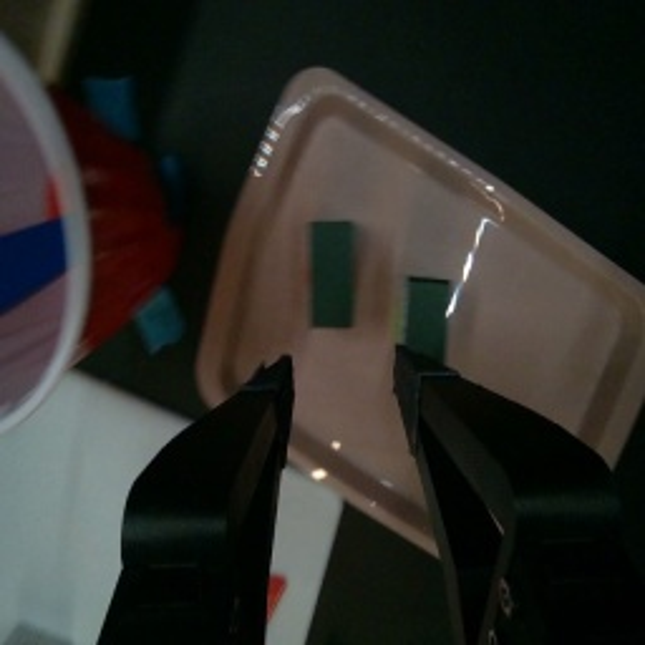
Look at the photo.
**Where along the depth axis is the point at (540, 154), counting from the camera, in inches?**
Around 7.7 inches.

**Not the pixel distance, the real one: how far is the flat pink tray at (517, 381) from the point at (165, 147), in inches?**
Estimated: 8.4 inches.

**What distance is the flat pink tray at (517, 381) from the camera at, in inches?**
Its depth is about 8.4 inches.

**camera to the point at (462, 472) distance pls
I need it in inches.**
I'd estimate 3.6 inches.

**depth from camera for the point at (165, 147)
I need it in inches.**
Around 8.3 inches.

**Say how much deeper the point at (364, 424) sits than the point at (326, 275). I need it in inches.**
It's 1.5 inches deeper.

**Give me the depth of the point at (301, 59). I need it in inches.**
Its depth is about 7.8 inches.

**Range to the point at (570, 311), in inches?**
8.0 inches, roughly.

